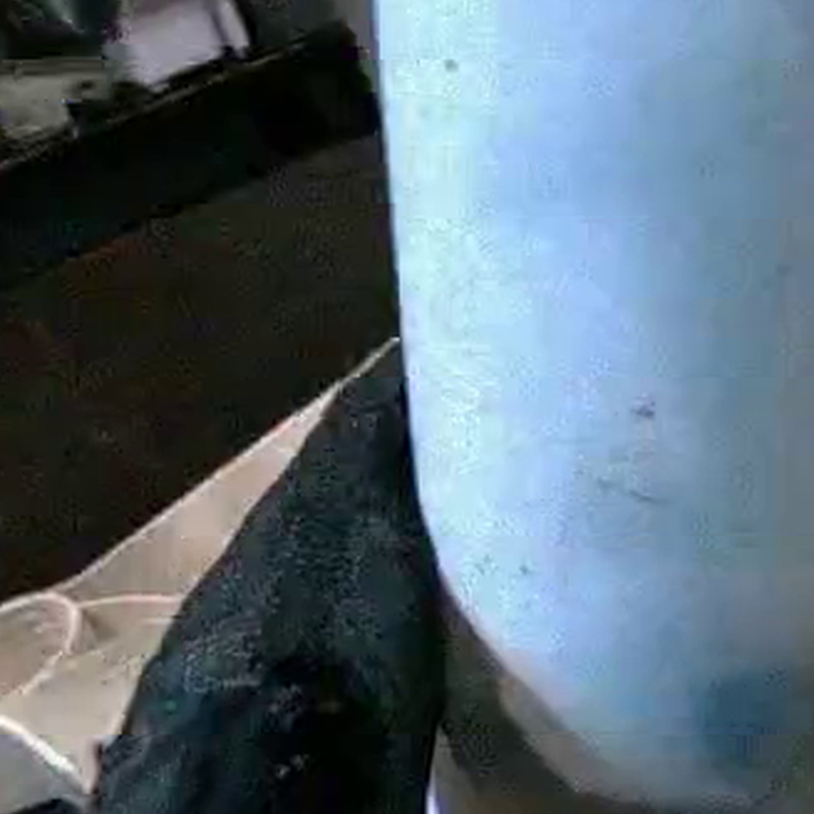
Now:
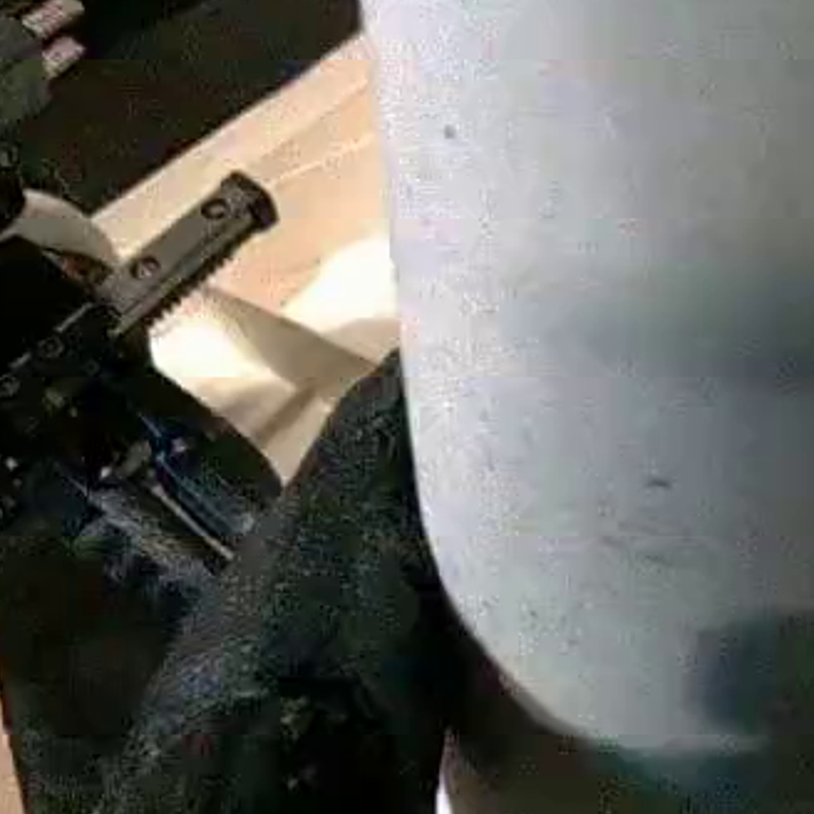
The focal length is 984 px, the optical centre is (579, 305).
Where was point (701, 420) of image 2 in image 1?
moved
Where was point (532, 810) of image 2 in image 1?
on the gripper
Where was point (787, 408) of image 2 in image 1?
moved
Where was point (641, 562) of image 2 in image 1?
moved
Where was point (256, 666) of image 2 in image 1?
on the gripper
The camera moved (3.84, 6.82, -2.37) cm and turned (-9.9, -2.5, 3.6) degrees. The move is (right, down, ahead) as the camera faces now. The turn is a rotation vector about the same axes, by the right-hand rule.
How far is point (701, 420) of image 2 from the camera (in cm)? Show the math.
In image 1: it moved, so can't triangulate
Depth by eye ≈ 5.5 cm
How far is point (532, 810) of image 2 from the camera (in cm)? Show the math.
In image 1: it moves with the camera, so can't triangulate
Depth by eye ≈ 8.0 cm
